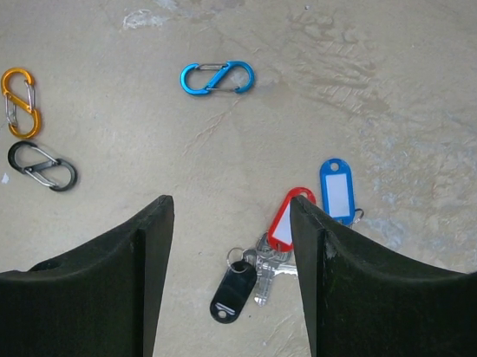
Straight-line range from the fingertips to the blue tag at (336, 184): 11.8 cm.
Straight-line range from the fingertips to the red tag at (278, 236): 10.2 cm.
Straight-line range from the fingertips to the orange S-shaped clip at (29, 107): 18.4 cm.
